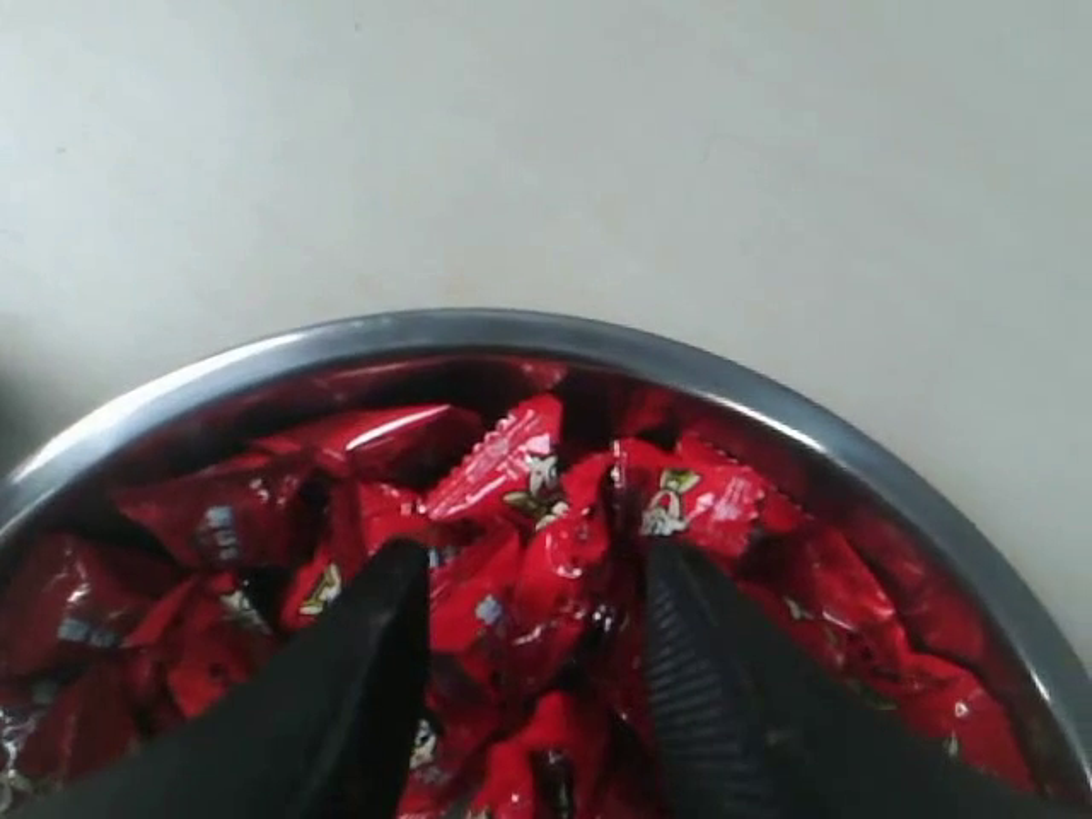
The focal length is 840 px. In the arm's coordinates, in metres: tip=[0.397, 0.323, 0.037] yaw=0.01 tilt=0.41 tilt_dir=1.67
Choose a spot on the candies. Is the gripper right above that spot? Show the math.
Candies: at (521, 495)
Where the gripper would land: (542, 565)
Offset right in the image ≈ -0.004 m
Offset up in the image ≈ 0.012 m
Image right, in the arm's axes = (cos(yaw), sin(yaw)) = (cos(0.01), sin(0.01)) = (1.000, 0.010)
Image up, in the arm's axes = (-sin(yaw), cos(yaw)) = (-0.010, 1.000)
Move = offset right * image right + offset up * image up = -0.004 * (1.000, 0.010) + 0.012 * (-0.010, 1.000) = (-0.004, 0.012) m
Target = tip + move = (0.397, 0.323) + (-0.004, 0.012) = (0.393, 0.335) m
Distance to move = sqrt((-0.004)^2 + 0.012^2) = 0.013 m
Lined up (within 0.02 m)? 0.013 < 0.02, so yes
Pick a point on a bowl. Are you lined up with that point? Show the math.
Bowl: at (514, 326)
Where the gripper would land: (542, 565)
Offset right in the image ≈ -0.006 m
Offset up in the image ≈ 0.041 m
Image right, in the arm's axes = (cos(yaw), sin(yaw)) = (cos(0.01), sin(0.01)) = (1.000, 0.010)
Image up, in the arm's axes = (-sin(yaw), cos(yaw)) = (-0.010, 1.000)
Move = offset right * image right + offset up * image up = -0.006 * (1.000, 0.010) + 0.041 * (-0.010, 1.000) = (-0.006, 0.041) m
Target = tip + move = (0.397, 0.323) + (-0.006, 0.041) = (0.391, 0.364) m
Distance to move = sqrt((-0.006)^2 + 0.041^2) = 0.041 m
Lined up (within 0.02 m)? 0.041 >= 0.02, so no
